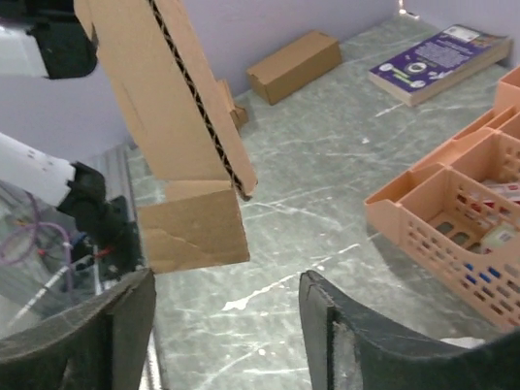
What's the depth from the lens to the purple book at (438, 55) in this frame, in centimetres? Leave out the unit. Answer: 69.5
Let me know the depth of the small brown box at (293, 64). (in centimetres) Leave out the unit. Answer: 78.6
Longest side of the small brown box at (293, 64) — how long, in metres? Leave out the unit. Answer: 0.198
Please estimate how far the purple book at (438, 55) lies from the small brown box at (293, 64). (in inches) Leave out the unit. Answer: 10.7
